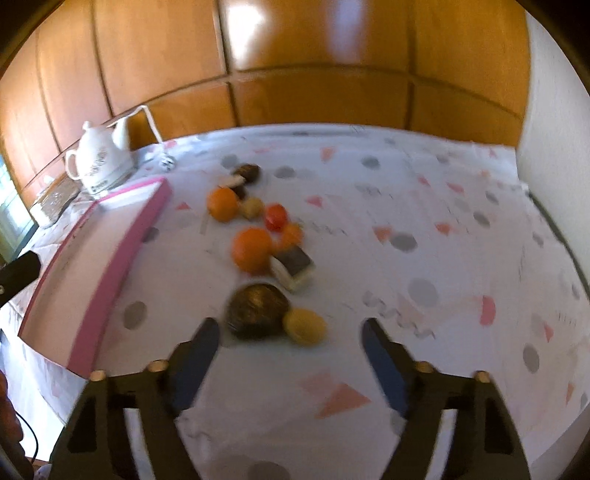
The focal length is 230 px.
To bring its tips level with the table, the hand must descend 3.5 cm.
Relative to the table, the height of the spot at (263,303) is 2.1 cm.
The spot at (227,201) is 2.4 cm above the table.
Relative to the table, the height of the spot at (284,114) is 5.7 cm.
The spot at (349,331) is 0.0 cm above the table.
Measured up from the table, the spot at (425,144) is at 2.4 cm.
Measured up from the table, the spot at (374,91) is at 12.0 cm.
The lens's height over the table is 15.4 cm.
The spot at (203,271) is 0.0 cm above the table.
